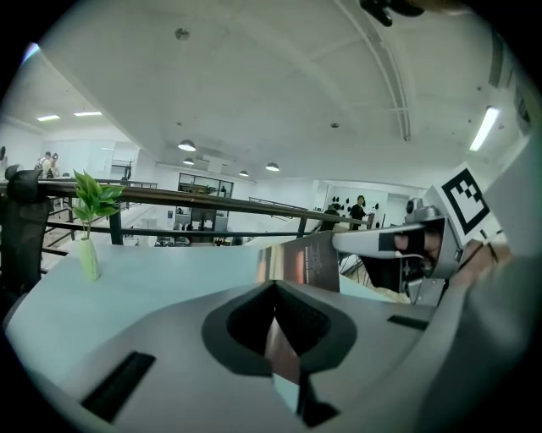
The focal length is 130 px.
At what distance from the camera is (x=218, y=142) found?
4.750 meters

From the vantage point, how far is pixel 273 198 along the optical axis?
21.243ft

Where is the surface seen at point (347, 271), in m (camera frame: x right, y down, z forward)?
(1.431, 1.033, 2.084)

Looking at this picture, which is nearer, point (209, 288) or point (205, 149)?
point (209, 288)

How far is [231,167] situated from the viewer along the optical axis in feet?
21.326

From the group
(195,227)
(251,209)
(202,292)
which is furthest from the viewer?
(195,227)

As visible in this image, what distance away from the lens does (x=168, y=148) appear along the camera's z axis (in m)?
4.507

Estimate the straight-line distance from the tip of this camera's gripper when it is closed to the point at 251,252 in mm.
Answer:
604

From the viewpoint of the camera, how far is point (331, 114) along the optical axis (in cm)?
259.3

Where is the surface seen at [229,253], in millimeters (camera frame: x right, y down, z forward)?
(-219, 185, 622)

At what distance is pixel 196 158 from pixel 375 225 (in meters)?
8.558

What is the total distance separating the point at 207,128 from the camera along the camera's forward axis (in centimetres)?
373.7

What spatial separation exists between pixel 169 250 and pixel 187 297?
0.319 meters

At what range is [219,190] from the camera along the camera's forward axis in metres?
6.908

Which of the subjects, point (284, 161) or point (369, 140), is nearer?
point (369, 140)

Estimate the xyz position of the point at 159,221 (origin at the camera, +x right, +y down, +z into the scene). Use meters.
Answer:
(-5.784, 0.198, 5.319)

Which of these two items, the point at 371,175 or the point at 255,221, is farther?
the point at 255,221

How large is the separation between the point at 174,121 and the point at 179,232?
15.871 ft

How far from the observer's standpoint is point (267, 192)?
268.42 inches

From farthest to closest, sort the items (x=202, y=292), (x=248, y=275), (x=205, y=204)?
(x=205, y=204) → (x=248, y=275) → (x=202, y=292)

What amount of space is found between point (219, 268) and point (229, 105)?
4029 mm

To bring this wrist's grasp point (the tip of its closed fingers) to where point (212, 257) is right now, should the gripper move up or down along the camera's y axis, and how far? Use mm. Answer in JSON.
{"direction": "down", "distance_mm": 134}

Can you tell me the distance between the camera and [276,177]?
6.140 meters

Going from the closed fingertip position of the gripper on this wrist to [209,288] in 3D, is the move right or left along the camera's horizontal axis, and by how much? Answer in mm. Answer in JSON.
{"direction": "left", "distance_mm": 206}

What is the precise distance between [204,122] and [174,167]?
11.438 ft

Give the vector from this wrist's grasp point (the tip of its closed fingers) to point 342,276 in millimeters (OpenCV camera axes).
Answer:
(363, 256, 472)

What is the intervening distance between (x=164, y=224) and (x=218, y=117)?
19.081 feet
